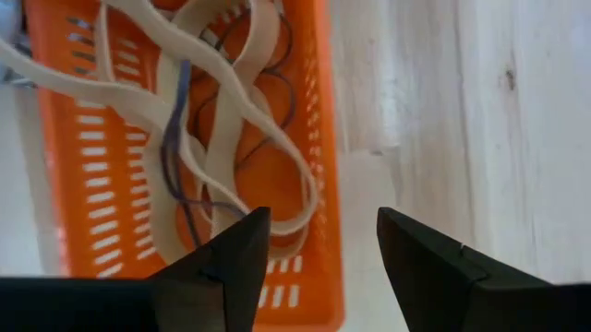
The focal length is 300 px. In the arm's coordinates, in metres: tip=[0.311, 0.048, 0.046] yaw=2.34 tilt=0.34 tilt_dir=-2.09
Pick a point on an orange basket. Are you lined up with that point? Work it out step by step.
Orange basket: pixel (93, 144)
Going straight down, the gripper lands at: (325, 216)
Error right in the image ≈ -0.104 m
Error up in the image ≈ 0.028 m
Image right, in the arm's axes = (cos(yaw), sin(yaw)) = (cos(2.34), sin(2.34)) = (-0.696, 0.718)
Image up, in the arm's axes = (-sin(yaw), cos(yaw)) = (-0.718, -0.696)
Move = error right × image right + error up × image up = -0.104 × (-0.696, 0.718) + 0.028 × (-0.718, -0.696) = (0.052, -0.094) m
New position = tip + move = (0.311, 0.048) + (0.052, -0.094) = (0.363, -0.046) m
Distance to move = √(0.052² + (-0.094)²) = 0.107 m
Lined up (within 0.02 m)? 0.107 ≥ 0.02, so no
